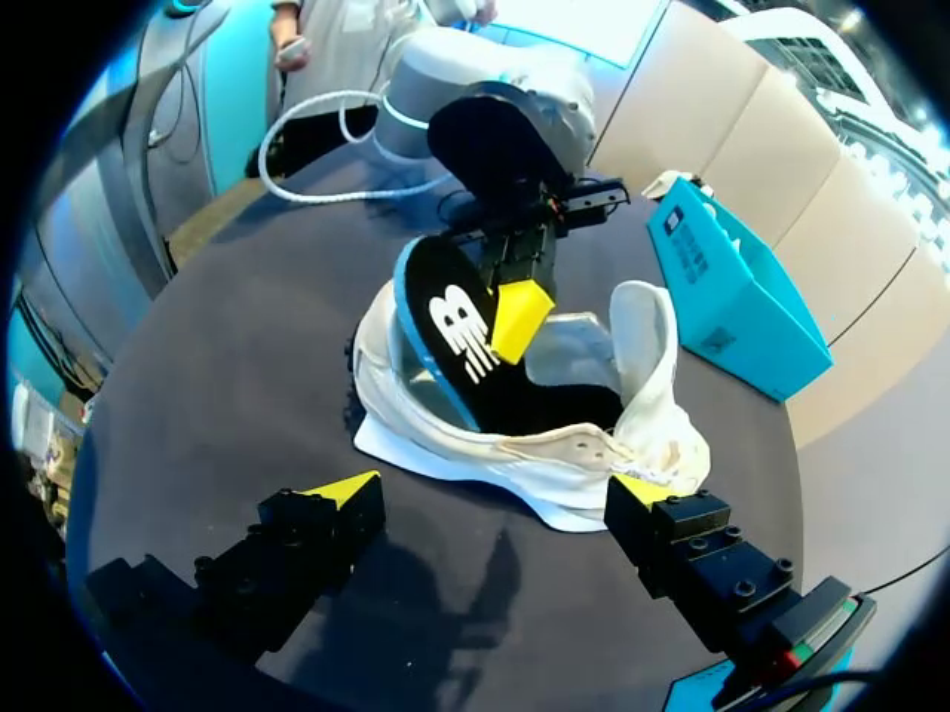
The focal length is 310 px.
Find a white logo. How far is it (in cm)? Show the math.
Pixel: (456, 318)
Edge pixels: (444, 298), (489, 370)
Size in the image = √((489 - 444)² + (370 - 298)²) = 85 px
Real size ≈ 3.9 cm
Distance = focal length × real size / size in the image = 310 × 3.9 / 85 = 14.2 cm
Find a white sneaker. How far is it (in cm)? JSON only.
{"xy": [561, 463], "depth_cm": 14.8}
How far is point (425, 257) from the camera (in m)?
0.129
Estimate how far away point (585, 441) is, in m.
0.138
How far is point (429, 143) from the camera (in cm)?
15.1
